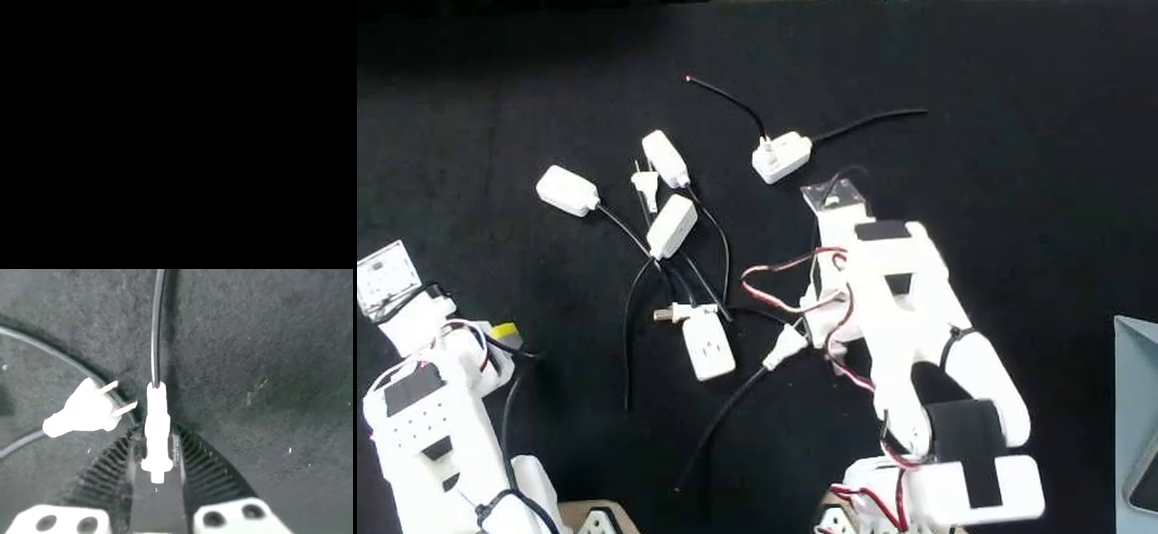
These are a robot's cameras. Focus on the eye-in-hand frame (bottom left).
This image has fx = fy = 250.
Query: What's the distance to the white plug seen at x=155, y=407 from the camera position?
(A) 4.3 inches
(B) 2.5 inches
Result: A
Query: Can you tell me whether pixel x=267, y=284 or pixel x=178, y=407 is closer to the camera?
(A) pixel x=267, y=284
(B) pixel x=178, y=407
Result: A
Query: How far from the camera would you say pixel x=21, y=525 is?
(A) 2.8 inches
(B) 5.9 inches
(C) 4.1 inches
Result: A
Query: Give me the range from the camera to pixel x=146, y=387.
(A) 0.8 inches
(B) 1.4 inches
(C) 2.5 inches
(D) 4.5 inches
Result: D
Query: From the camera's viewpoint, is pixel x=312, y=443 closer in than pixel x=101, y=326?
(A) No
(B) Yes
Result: A
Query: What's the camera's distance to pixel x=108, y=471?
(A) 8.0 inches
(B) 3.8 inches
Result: B
